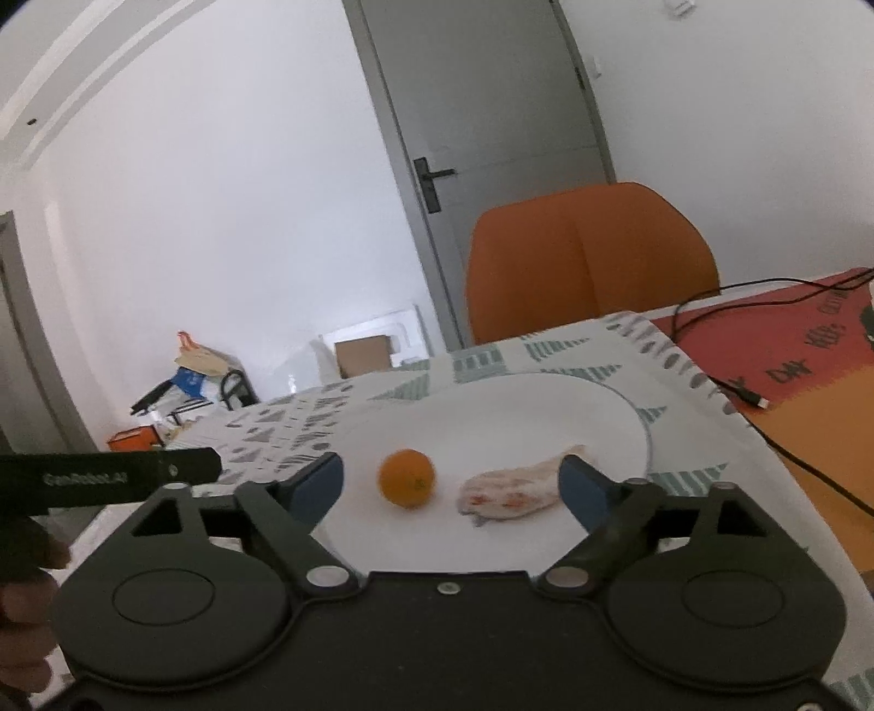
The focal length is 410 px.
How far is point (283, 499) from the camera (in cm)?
9.4
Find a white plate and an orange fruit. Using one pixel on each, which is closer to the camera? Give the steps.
White plate: at (511, 420), depth ≈ 30.7 cm
Orange fruit: at (405, 472), depth ≈ 25.4 cm
Comparison: 25.4 < 30.7
Answer: orange fruit
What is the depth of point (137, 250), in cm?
161.5
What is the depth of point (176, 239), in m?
1.61
